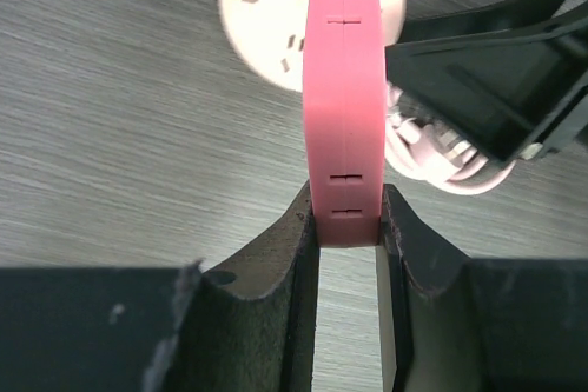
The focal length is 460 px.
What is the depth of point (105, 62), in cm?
27.0
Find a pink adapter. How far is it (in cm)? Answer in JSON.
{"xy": [344, 88], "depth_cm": 9.2}
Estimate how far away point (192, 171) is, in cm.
28.9
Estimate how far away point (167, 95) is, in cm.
28.0
